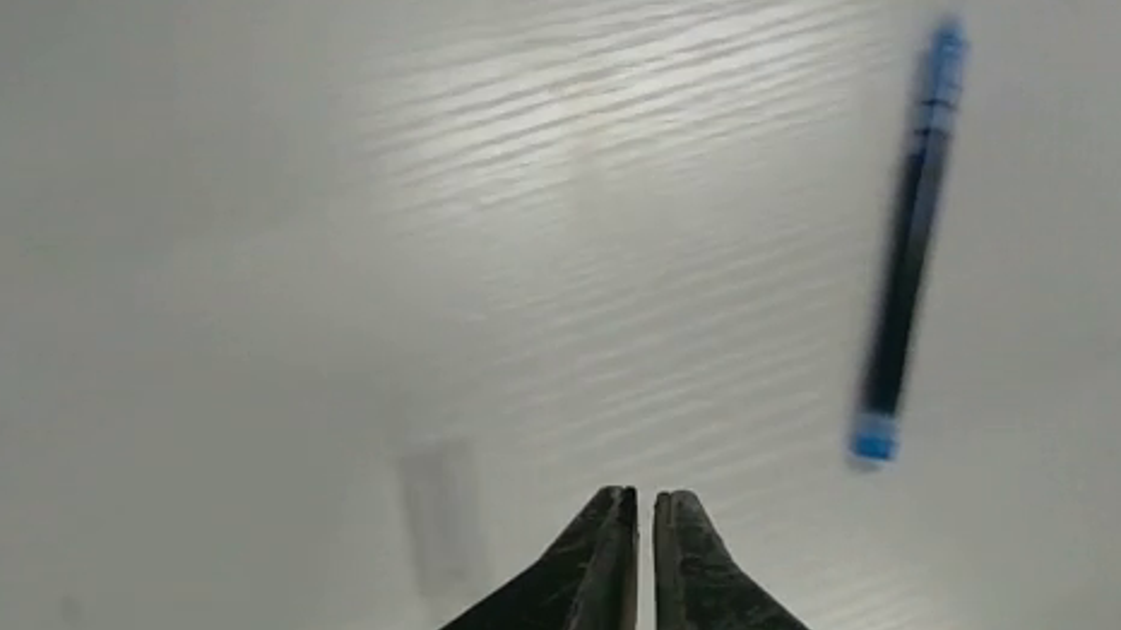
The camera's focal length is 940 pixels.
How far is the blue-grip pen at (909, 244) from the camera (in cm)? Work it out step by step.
Physical size ~ 11.9 cm
Edges: (871, 461), (950, 18)
Apparent size = sqrt((950 - 871)**2 + (461 - 18)**2) = 450 px
Depth = focal length * physical size / apparent size = 940 * 11.9 / 450 = 24.9 cm
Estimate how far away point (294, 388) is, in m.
0.208
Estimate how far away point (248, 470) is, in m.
0.206
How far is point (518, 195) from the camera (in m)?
0.220
